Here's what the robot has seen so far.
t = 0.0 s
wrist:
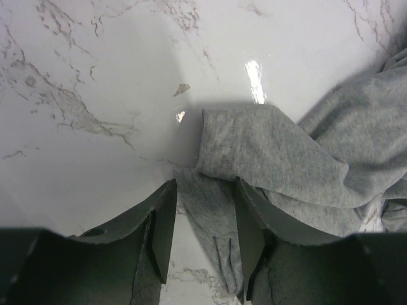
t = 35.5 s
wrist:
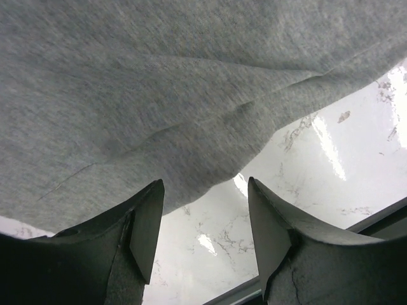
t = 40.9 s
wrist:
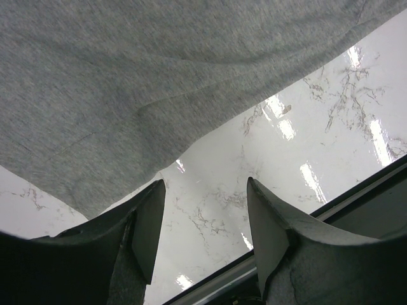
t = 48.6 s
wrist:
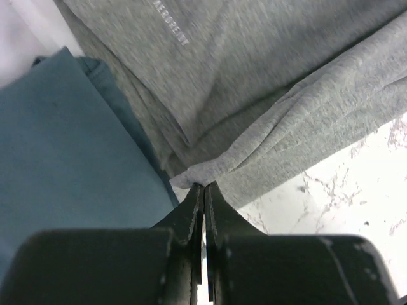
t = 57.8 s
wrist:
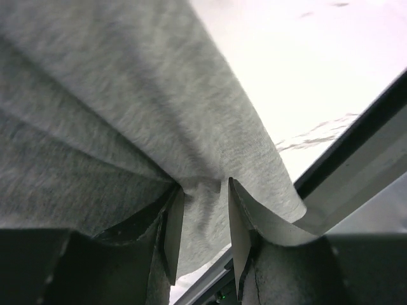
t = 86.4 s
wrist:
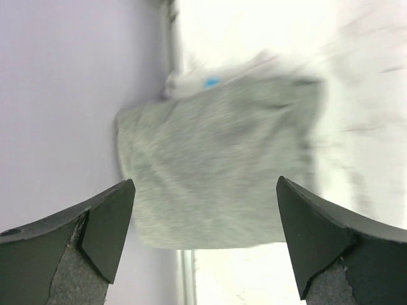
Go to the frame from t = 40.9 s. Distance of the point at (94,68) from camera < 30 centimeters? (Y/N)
Y

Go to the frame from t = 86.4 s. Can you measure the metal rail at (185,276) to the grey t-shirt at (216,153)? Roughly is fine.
Somewhere around 26 centimeters.

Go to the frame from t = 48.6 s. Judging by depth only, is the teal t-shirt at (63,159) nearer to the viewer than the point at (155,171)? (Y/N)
Y

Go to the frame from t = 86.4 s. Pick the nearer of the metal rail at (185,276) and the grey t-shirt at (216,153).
The grey t-shirt is closest.

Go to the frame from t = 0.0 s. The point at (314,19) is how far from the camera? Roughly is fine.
Roughly 19 centimeters.

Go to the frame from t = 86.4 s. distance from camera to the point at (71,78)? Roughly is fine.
Looks like 30 centimeters.

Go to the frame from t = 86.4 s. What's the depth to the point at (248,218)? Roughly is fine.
Approximately 35 centimeters.

